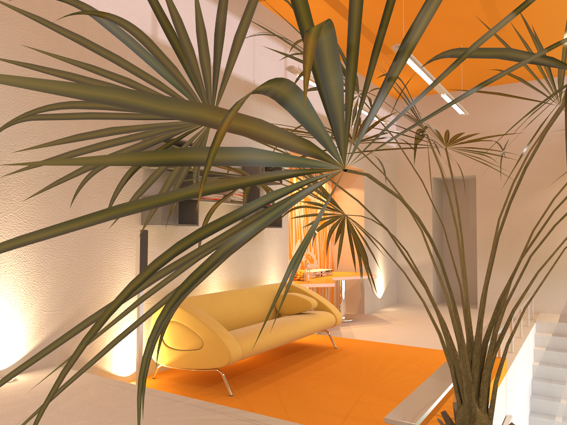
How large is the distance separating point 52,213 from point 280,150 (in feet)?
8.82

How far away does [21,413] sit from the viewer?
2681 millimetres

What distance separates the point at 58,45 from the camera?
3.73m

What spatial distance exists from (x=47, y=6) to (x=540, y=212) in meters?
8.47

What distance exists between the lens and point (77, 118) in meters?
1.45

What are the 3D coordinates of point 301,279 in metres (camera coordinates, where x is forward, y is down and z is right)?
(6.99, 0.95, 0.26)

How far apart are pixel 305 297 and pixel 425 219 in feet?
17.9

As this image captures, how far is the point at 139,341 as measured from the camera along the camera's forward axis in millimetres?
3962

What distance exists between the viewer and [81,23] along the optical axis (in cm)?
391

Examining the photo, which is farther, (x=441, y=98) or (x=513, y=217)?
(x=441, y=98)

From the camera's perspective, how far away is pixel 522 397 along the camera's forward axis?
20.6 feet

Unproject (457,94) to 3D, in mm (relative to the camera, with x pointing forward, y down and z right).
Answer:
(9796, -2347, 3474)

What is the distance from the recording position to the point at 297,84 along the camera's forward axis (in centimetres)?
686

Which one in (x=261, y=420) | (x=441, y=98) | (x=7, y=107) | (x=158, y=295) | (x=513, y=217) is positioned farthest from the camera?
(x=441, y=98)

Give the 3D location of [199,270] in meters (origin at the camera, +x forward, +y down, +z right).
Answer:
(0.65, 0.08, -0.11)

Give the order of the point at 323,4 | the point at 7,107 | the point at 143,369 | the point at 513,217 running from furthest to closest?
1. the point at 513,217
2. the point at 323,4
3. the point at 7,107
4. the point at 143,369

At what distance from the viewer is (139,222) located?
4.38 m

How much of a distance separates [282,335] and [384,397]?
3.49 ft

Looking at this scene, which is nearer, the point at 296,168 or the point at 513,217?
the point at 296,168

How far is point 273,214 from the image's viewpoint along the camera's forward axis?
2.45 ft

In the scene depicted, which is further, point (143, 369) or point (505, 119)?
point (505, 119)

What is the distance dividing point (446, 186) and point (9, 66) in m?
3.04

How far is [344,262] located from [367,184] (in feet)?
4.92
